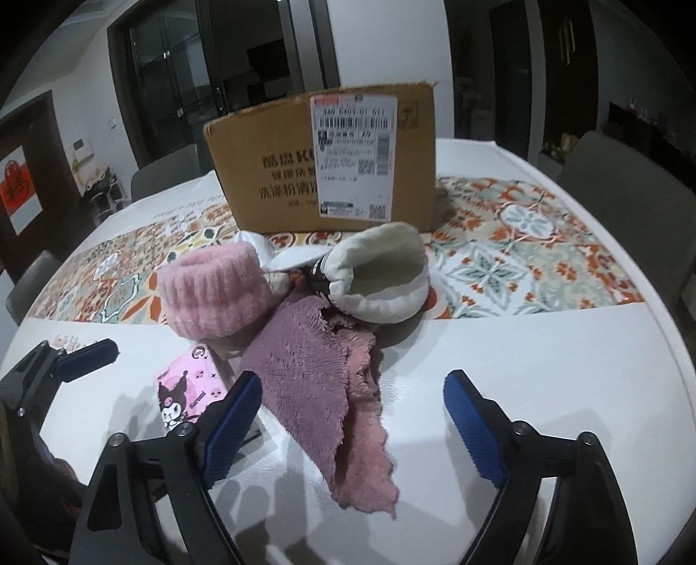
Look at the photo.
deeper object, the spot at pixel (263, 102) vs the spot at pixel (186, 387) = spot at pixel (263, 102)
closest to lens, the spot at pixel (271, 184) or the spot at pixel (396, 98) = spot at pixel (396, 98)
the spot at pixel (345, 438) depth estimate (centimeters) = 13
